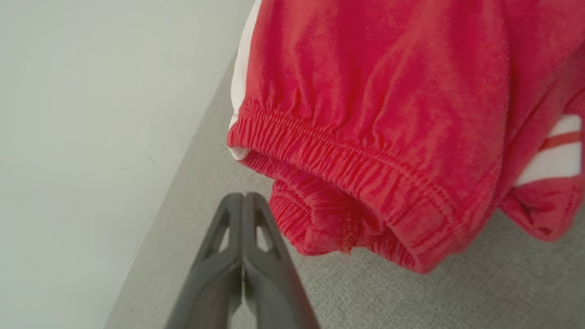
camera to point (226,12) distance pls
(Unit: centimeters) 52.4 centimeters
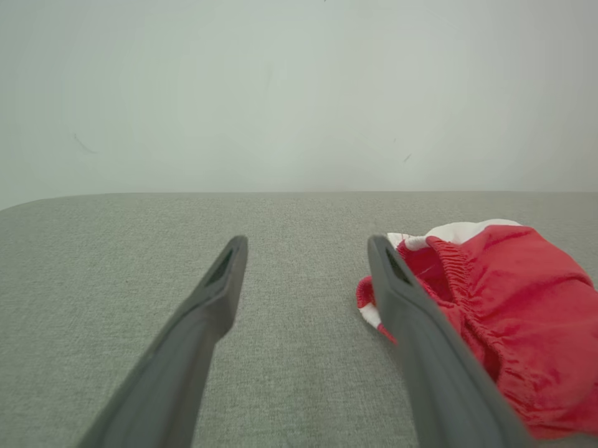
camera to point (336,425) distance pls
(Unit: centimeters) 15.2 centimeters
